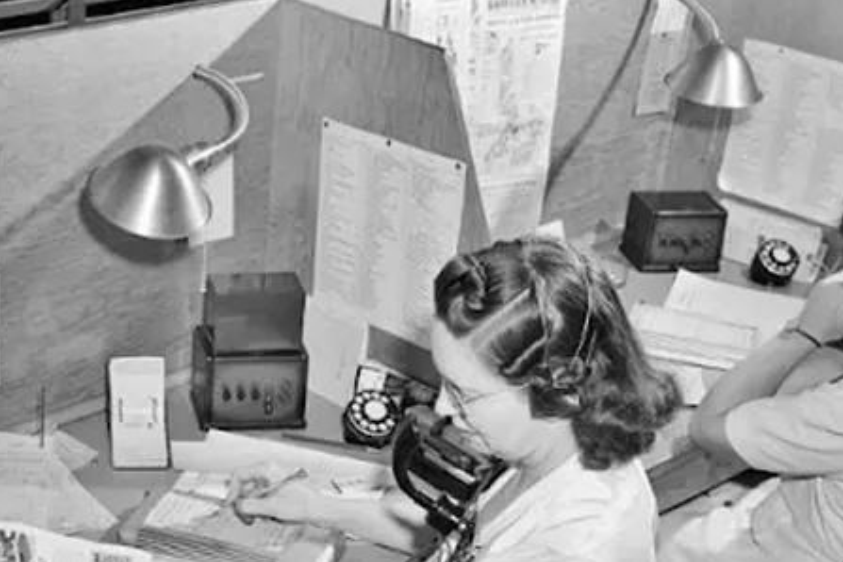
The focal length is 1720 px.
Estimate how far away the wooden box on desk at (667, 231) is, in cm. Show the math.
Edge pixels: (622, 231), (725, 231)
Physical span ≈ 19.2 cm
Apparent span = 725 - 622 = 103 px
Depth = focal length * physical span / apparent span = 1720 * 19.2 / 103 = 320.6 cm
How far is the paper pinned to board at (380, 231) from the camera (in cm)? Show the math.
Edge pixels: (388, 138), (389, 332)
Physical span ≈ 28.5 cm
Apparent span = sqrt((389 - 388)^2 + (332 - 138)^2) = 194 px
Depth = focal length * physical span / apparent span = 1720 * 28.5 / 194 = 252.7 cm
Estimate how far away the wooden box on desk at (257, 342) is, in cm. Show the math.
Edge pixels: (249, 272), (249, 430)
Physical span ≈ 23.1 cm
Apparent span = 430 - 272 = 158 px
Depth = focal length * physical span / apparent span = 1720 * 23.1 / 158 = 251.5 cm
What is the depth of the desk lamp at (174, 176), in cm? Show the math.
Edge pixels: (243, 92), (108, 228)
Physical span ≈ 24.0 cm
Apparent span = sqrt((243 - 108)^2 + (228 - 92)^2) = 192 px
Depth = focal length * physical span / apparent span = 1720 * 24.0 / 192 = 215.0 cm
